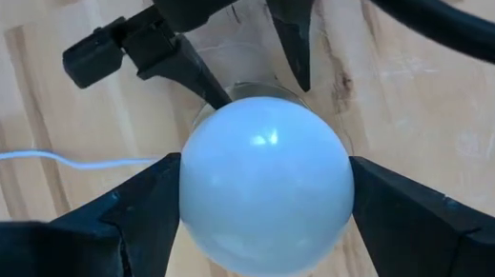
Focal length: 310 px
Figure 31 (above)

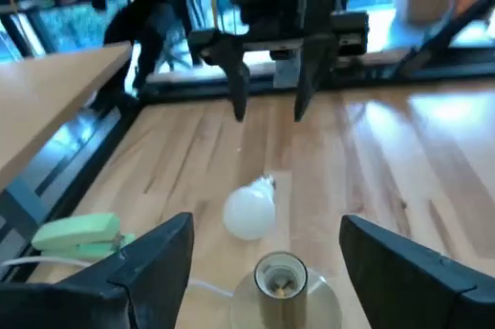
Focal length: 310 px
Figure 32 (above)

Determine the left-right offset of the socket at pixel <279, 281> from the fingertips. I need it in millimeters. right 27 millimetres
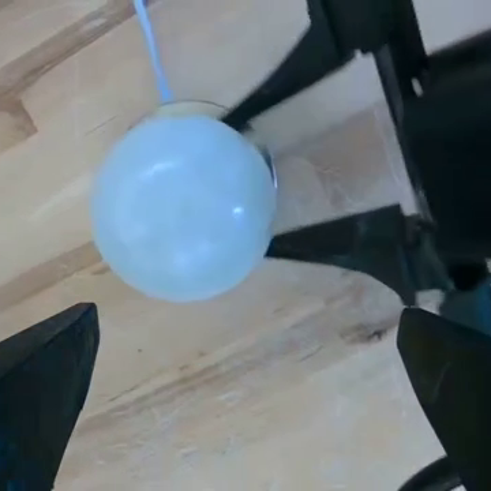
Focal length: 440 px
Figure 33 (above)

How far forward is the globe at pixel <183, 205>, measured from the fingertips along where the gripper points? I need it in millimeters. 33 millimetres
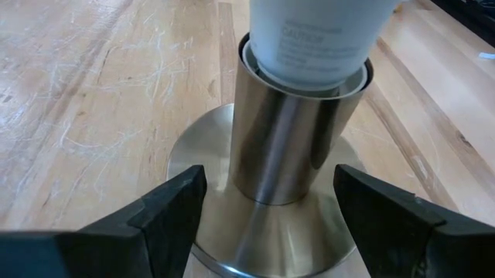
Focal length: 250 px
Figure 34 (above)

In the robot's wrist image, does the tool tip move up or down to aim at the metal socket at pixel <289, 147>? up
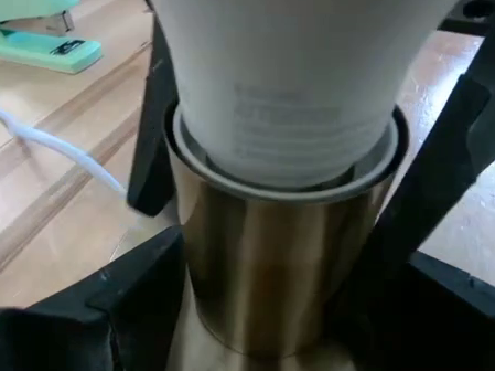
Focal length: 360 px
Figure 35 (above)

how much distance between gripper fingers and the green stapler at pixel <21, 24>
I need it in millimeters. 235 millimetres
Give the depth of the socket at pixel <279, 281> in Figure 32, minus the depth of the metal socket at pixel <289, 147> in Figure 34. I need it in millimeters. 142 millimetres
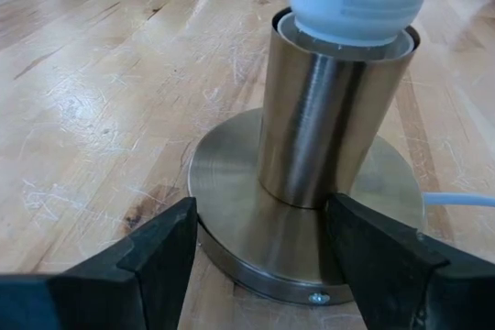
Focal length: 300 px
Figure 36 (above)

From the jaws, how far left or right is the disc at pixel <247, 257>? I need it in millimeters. left 7 millimetres
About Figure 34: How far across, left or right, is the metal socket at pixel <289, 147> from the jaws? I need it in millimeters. right 6 millimetres
